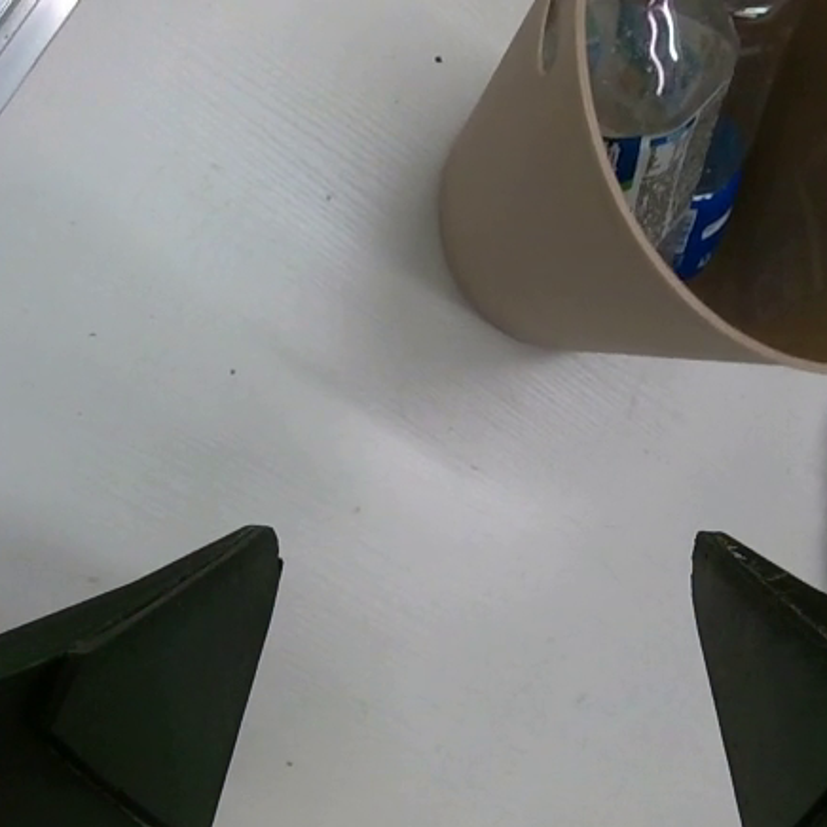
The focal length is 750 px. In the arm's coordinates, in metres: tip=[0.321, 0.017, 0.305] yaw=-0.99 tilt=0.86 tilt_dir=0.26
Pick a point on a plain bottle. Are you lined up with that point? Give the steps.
Plain bottle: pixel (662, 55)
Spot straight below the gripper: (325, 450)
Error right in the image ≈ 0.091 m
Error up in the image ≈ 0.144 m
Image right, in the arm's axes = (cos(yaw), sin(yaw)) = (cos(-0.99), sin(-0.99)) = (0.549, -0.836)
Image up, in the arm's axes = (-sin(yaw), cos(yaw)) = (0.836, 0.549)
Move = error right × image right + error up × image up = 0.091 × (0.549, -0.836) + 0.144 × (0.836, 0.549) = (0.170, 0.003) m
Goal = tip + move = (0.321, 0.017) + (0.170, 0.003) = (0.491, 0.020) m
Length of the move = √(0.170² + 0.003²) = 0.170 m
Lined up (within 0.02 m)? 0.170 ≥ 0.02, so no
